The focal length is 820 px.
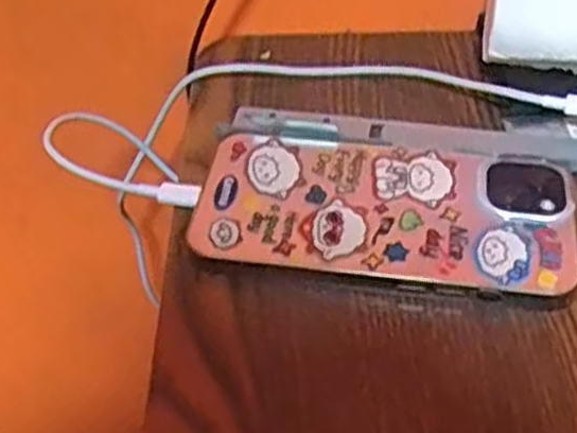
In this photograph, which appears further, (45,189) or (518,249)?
(45,189)

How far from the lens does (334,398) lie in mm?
270

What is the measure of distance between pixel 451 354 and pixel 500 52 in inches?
5.64

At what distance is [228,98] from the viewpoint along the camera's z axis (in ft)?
1.225

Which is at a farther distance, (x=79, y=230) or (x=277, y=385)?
(x=79, y=230)

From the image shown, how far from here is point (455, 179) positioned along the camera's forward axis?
0.325m

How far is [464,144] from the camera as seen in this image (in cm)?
34.2

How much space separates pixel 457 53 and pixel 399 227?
0.126 meters

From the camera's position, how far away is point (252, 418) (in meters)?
0.264

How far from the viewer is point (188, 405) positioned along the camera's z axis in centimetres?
26.6

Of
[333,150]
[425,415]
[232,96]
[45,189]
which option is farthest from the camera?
[45,189]

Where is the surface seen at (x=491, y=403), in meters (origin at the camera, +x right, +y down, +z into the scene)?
(0.066, 0.061, 0.269)

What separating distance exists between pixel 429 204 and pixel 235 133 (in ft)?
0.284

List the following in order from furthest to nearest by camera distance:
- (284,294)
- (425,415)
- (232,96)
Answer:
(232,96) → (284,294) → (425,415)

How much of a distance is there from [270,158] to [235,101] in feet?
0.165

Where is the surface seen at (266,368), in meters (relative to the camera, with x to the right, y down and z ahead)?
(-0.007, 0.051, 0.277)

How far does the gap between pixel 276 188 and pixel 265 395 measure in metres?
0.087

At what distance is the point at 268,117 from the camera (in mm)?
355

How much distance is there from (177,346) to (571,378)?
5.23 inches

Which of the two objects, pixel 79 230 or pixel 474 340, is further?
pixel 79 230

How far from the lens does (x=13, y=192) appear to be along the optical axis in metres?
0.474

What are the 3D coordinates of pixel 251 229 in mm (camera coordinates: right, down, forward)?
(-14, 5, 308)

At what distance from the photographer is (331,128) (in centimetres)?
34.7
